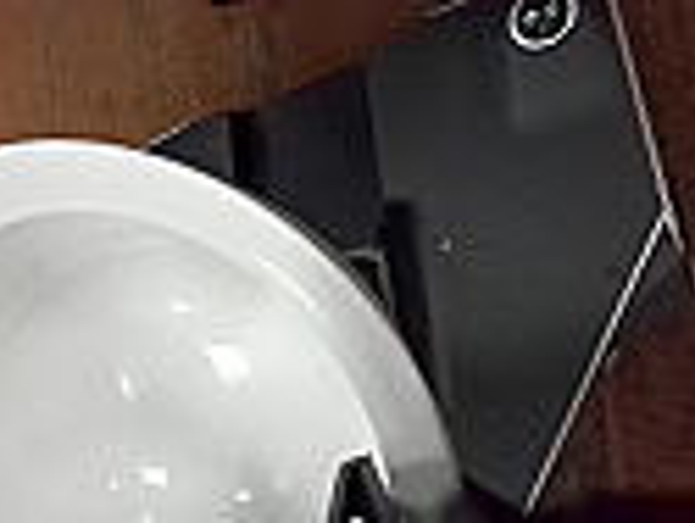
From the lens, the glossy white ceramic bowl at (x=119, y=347) is about 16.3 centimeters away.
Comparing the spot at (x=58, y=481) with the spot at (x=147, y=108), the object at greater depth is the spot at (x=147, y=108).
The camera is separated from the spot at (x=75, y=353) by 16.2 centimeters.
The scene depth at the spot at (x=419, y=52) is 49.6 centimeters.
The scene depth at the spot at (x=308, y=386) is 16.1 centimeters.
